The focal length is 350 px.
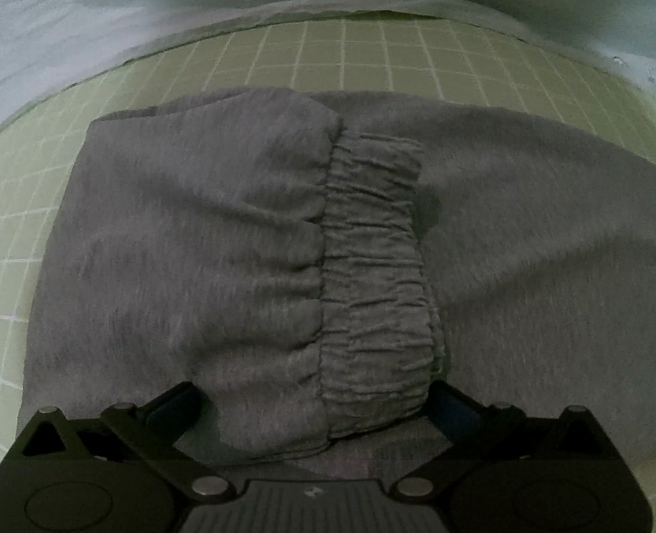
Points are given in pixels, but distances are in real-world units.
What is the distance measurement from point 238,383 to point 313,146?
0.10 metres

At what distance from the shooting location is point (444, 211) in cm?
18.3

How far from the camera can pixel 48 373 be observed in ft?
0.43

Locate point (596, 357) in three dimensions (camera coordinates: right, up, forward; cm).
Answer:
(15.0, -4.6, 14.5)

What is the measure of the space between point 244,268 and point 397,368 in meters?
0.07

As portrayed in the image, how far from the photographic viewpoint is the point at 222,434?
0.12 metres

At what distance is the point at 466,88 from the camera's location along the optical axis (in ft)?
0.78

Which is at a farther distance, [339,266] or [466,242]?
[466,242]

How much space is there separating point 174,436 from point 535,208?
8.81 inches

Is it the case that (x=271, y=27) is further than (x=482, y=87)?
Yes

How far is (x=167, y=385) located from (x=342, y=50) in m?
0.29

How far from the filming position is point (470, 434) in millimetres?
75

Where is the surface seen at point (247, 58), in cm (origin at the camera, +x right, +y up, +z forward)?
(-6.9, 18.8, 26.3)

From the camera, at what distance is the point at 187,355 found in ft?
0.42

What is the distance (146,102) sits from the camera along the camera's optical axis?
247 millimetres

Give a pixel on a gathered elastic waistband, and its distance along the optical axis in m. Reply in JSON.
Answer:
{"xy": [375, 267], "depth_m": 0.137}

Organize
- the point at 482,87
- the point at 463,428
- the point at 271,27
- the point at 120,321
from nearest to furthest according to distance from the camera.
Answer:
the point at 463,428 → the point at 120,321 → the point at 482,87 → the point at 271,27

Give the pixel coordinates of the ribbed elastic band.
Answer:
[373, 290]

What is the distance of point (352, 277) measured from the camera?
13.6 centimetres
